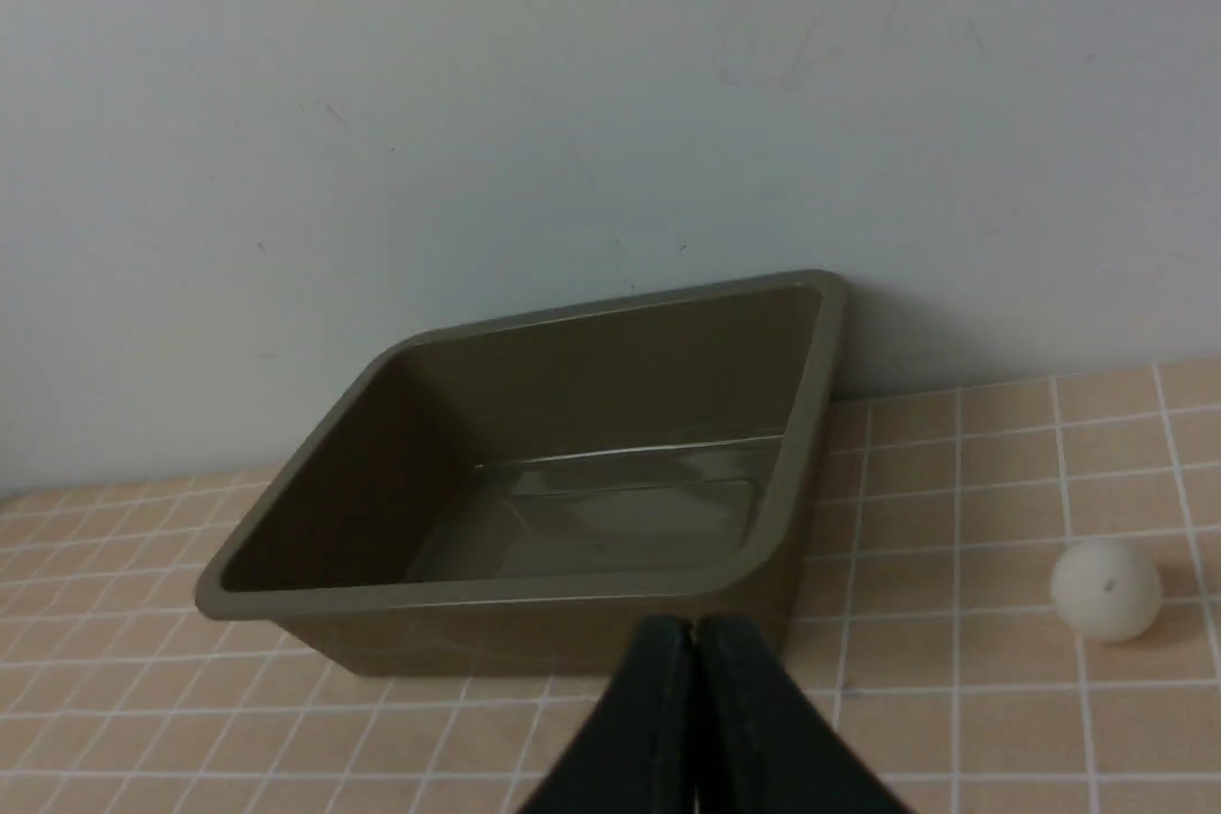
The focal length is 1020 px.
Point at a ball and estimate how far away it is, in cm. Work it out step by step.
Location: (1105, 572)
Opposite edges: (1106, 539), (1106, 641)
Span in pixels = 641 - 539 = 102 px
Physical span: about 3.8 cm
Distance = focal length * physical span / span in pixels = 1020 * 3.8 / 102 = 38.0 cm
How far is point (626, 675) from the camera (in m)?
0.099
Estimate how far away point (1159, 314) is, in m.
0.509
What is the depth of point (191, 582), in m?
0.676
